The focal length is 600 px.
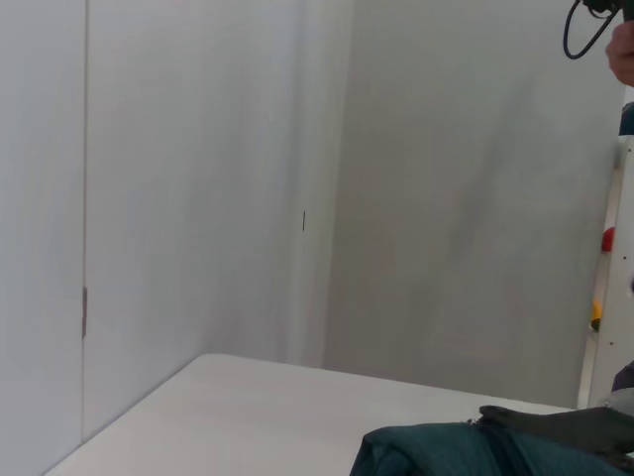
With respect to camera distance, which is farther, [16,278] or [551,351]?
[551,351]

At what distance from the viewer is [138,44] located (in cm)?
51.5

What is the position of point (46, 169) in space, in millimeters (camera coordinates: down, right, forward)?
(-50, -184, 424)

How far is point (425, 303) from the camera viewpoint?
4.613ft

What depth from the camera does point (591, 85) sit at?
1.312 meters

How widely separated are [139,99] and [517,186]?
40.41 inches

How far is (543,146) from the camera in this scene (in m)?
1.336

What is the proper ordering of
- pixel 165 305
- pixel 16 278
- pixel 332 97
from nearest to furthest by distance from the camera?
pixel 16 278 → pixel 165 305 → pixel 332 97

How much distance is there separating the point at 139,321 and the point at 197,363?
0.548ft

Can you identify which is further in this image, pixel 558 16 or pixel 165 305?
pixel 558 16

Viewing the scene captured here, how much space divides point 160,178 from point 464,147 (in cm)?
92.0

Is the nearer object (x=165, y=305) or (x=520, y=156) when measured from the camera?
(x=165, y=305)

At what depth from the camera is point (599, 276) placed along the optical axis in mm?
1406

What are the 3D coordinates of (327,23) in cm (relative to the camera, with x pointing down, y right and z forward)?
(-40.1, 3.1, 112.2)

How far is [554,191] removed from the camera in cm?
134.8

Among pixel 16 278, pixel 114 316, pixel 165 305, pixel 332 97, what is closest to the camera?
pixel 16 278

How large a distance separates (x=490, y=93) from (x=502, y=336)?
1.804ft

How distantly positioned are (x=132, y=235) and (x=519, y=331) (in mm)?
1085

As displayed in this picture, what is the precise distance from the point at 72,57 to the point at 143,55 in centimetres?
9.6

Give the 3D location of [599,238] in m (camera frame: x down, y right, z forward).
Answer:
(-0.004, 0.646, 1.361)

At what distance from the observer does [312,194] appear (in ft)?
3.788

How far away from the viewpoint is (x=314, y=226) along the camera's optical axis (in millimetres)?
1208

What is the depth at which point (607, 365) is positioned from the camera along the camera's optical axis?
1.374 meters
